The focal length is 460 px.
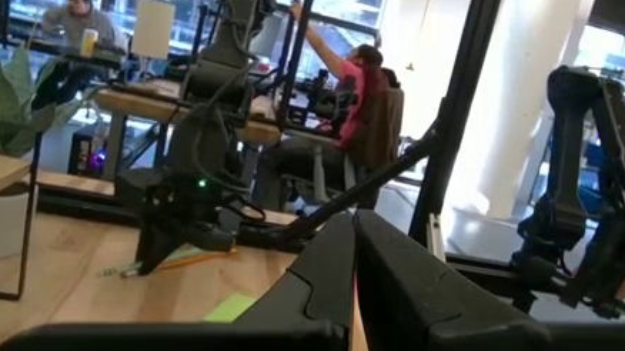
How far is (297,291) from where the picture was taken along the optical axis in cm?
6.8

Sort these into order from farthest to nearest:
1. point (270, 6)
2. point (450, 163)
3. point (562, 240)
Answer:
point (562, 240) > point (450, 163) > point (270, 6)

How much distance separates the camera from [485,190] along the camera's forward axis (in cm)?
450.2

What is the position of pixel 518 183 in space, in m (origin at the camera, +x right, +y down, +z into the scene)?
(1.962, 0.071, 4.406)

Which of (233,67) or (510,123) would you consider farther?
(510,123)

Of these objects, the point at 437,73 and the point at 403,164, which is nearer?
the point at 403,164

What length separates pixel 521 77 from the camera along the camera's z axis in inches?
169.68

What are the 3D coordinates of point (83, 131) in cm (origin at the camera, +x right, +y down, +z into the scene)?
(-120.3, -23.0, 239.9)

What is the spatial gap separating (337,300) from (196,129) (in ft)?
1.537

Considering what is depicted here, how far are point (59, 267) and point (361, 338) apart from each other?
0.379 m

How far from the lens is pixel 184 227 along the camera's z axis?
21.00 inches

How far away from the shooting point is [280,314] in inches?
2.40

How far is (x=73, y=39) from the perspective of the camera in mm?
3436

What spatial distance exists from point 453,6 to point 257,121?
3004mm

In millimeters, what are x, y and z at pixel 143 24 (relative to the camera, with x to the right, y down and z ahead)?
(-769, -685, 2055)

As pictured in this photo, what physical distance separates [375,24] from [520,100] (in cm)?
153.9

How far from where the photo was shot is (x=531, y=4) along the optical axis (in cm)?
420.9

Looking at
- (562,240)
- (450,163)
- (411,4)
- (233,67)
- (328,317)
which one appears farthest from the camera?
(411,4)

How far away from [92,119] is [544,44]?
12.716ft

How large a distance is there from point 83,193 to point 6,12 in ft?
11.638

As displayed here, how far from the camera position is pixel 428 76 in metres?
4.351

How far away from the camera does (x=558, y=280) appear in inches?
34.52

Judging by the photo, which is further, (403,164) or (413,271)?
(403,164)
